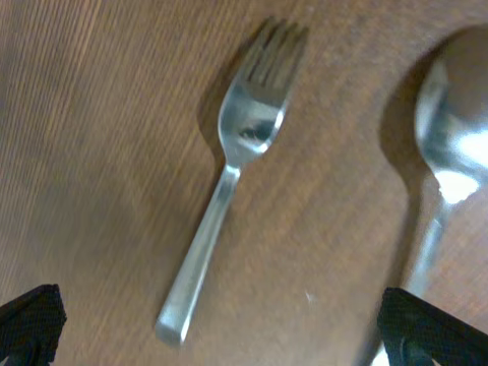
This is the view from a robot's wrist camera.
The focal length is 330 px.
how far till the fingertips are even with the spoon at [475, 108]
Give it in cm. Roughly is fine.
7 centimeters in the pointing direction.
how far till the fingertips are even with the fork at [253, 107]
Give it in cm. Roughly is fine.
9 centimeters in the pointing direction.
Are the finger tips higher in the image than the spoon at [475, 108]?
No.
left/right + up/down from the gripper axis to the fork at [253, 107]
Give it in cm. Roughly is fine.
Move the gripper 2 centimeters right and 4 centimeters up.
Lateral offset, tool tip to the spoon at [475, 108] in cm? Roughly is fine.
11 centimeters right.
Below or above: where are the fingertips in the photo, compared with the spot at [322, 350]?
The fingertips appear above the spot at [322, 350] in the photo.
